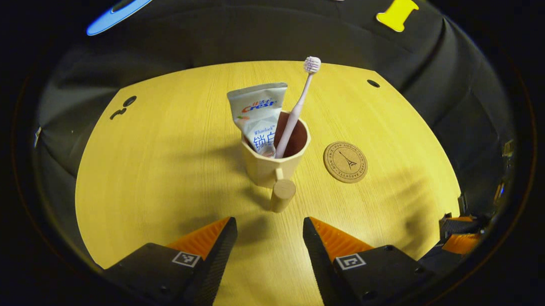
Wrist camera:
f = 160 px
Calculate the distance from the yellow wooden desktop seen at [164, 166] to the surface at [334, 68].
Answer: 63.3 centimetres
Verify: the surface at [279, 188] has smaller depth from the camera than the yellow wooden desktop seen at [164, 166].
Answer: yes
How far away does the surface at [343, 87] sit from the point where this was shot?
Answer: 42.0 centimetres
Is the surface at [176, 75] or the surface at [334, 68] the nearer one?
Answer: the surface at [176, 75]
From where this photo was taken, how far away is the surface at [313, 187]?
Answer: 24.7 centimetres
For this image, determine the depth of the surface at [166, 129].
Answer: 28.6 centimetres
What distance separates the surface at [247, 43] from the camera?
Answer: 36.5 centimetres
